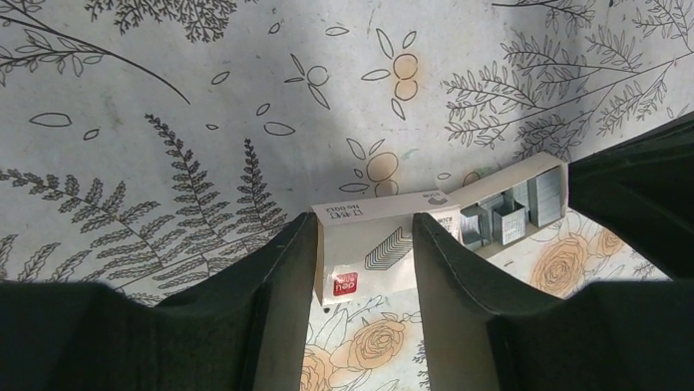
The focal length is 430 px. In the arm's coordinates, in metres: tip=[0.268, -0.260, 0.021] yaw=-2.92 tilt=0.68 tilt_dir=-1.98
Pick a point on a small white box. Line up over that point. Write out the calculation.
Small white box: pixel (366, 262)
Going straight down, the gripper lands at: (366, 216)
Offset right in the picture ≈ -0.003 m
Offset up in the picture ≈ -0.015 m
Picture right, in the arm's axes = (cos(yaw), sin(yaw)) = (cos(-2.92), sin(-2.92)) = (-0.976, -0.220)
Picture up, in the arm's axes = (-sin(yaw), cos(yaw)) = (0.220, -0.976)
Move = offset right × picture right + offset up × picture up = -0.003 × (-0.976, -0.220) + (-0.015) × (0.220, -0.976) = (0.000, 0.015) m
Target = tip + move = (0.268, -0.260) + (0.000, 0.015) = (0.268, -0.245) m
Length of the move = √(0.000² + 0.015²) = 0.015 m
Lined up to begin with (within 0.02 m)? 0.015 < 0.02, so yes
